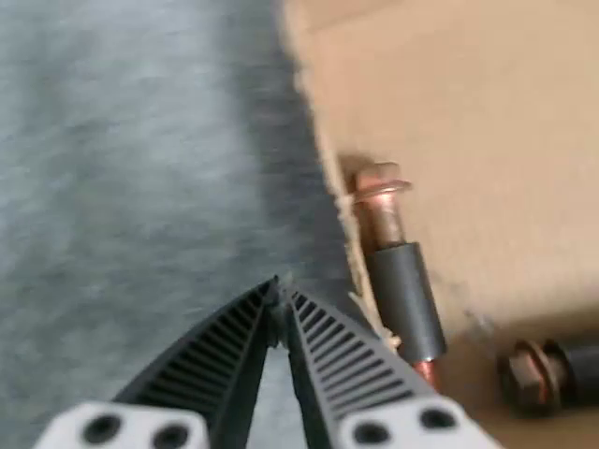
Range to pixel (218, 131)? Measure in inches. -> 5.6 in
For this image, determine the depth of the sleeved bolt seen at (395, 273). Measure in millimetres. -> 120 mm
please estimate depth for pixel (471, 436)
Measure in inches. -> 2.7 in
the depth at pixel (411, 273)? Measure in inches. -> 4.7 in
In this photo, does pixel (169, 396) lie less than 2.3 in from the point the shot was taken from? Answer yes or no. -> No
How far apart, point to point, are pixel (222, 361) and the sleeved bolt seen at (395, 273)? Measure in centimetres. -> 5.4 cm
